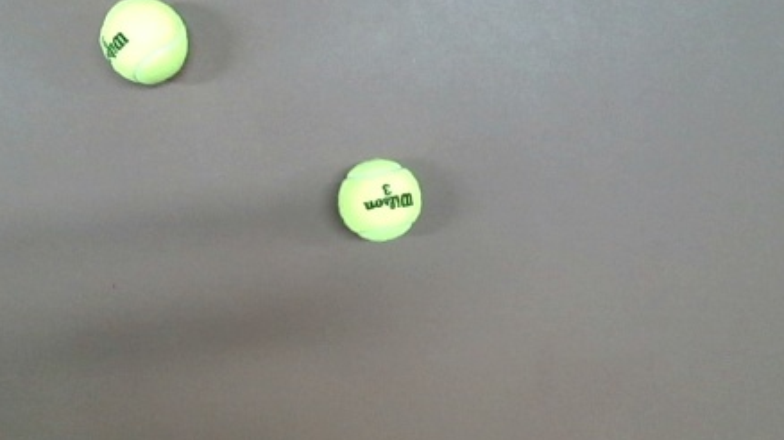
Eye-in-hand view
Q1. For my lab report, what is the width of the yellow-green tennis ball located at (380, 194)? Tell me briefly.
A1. In reality, the yellow-green tennis ball located at (380, 194) is 6.7 centimeters wide.

